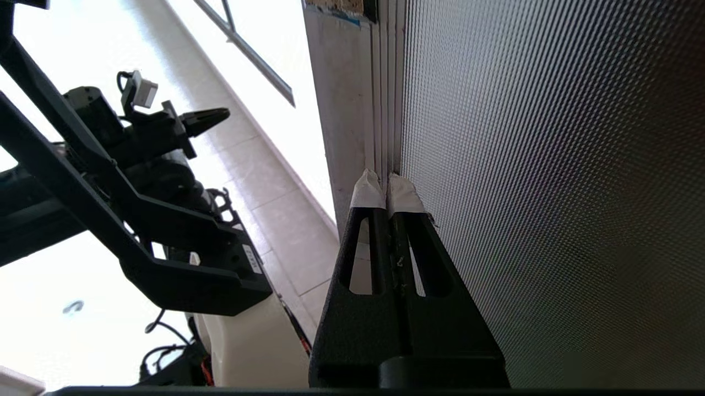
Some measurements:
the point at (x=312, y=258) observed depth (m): 1.7
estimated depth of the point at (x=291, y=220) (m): 1.9
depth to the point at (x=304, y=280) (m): 1.6
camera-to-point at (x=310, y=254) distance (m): 1.7
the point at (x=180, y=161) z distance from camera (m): 0.6
